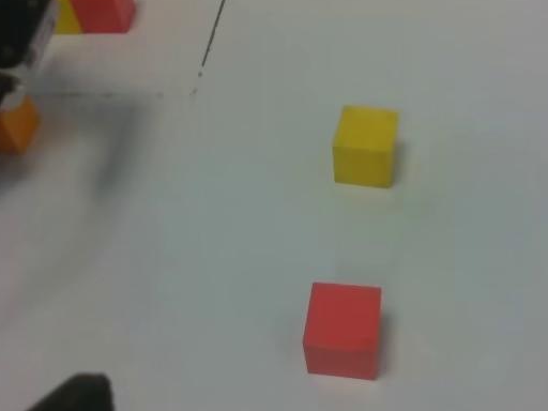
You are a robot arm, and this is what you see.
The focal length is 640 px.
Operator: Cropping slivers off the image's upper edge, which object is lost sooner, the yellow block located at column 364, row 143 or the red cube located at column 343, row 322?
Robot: The yellow block.
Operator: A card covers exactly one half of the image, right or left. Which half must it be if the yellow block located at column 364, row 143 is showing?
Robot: Left.
